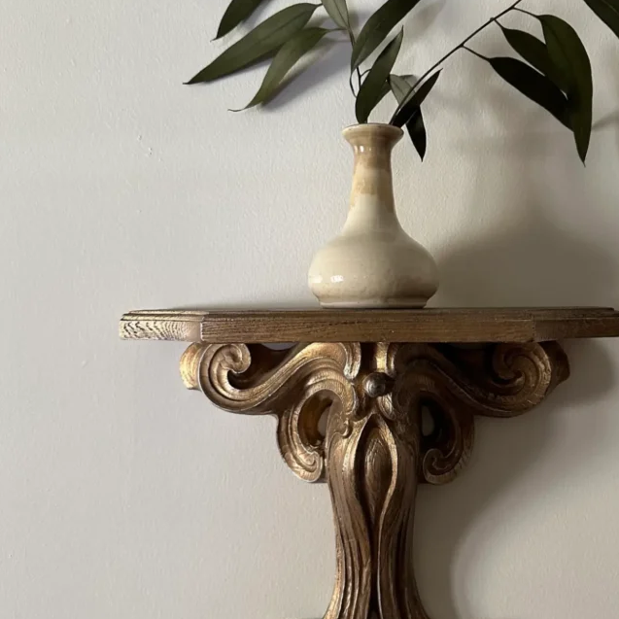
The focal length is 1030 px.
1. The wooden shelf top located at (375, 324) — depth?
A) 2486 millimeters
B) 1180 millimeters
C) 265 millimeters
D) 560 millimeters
D
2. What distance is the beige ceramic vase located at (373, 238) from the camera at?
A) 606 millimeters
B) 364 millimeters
A
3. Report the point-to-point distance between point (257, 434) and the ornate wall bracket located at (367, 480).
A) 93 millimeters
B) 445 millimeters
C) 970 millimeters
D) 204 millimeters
A
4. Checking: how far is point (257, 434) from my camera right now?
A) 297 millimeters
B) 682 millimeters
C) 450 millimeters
B
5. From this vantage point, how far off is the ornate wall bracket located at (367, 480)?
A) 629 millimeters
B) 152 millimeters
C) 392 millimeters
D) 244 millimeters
A
